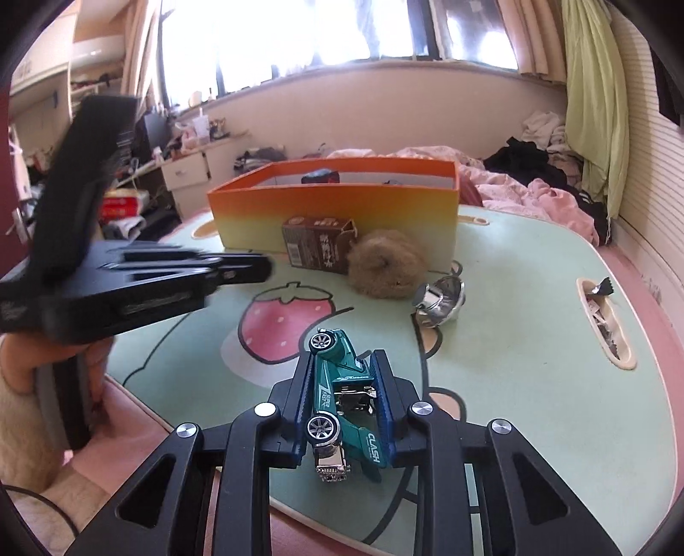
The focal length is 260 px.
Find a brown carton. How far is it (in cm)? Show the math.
Position in the image: (319, 244)
Edges: (316, 269), (320, 217)
Size in the image = √((320 - 316)² + (269 - 217)²) = 52 px
Actual size ≈ 4.5 cm
Depth = focal length × actual size / size in the image = 260 × 4.5 / 52 = 22.5 cm
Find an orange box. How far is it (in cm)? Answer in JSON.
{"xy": [250, 209], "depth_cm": 23.1}
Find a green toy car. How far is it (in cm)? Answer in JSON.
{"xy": [343, 381], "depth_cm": 10.5}
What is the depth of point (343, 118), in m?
1.184
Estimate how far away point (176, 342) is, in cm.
17.1
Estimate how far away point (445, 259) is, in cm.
19.3
